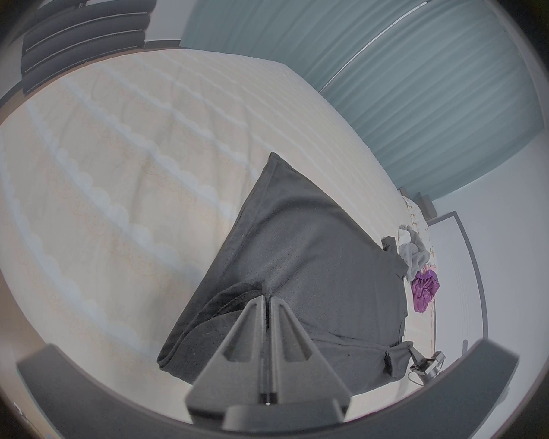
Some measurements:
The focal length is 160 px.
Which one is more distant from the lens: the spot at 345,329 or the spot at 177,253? The spot at 345,329
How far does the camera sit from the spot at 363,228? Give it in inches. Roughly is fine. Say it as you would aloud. Fourteen inches
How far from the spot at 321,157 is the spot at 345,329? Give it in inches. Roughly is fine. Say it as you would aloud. Fifteen inches
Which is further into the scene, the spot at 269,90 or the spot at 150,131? The spot at 269,90
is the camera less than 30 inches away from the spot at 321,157 Yes
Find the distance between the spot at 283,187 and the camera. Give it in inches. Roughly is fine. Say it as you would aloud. Nine inches
